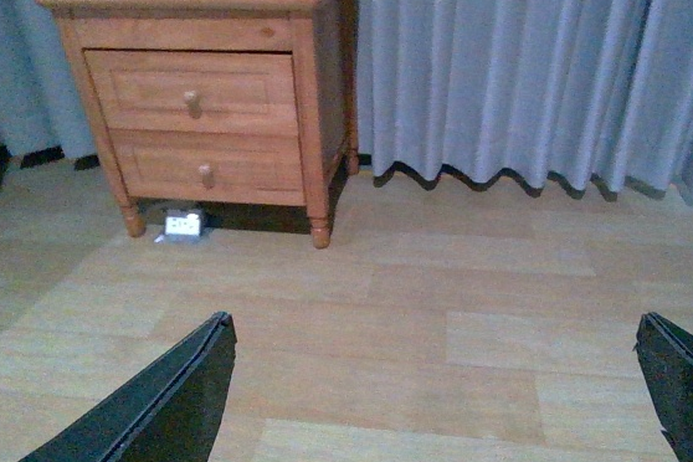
[INFO] width (the drawer at (186, 91)): 5 inches
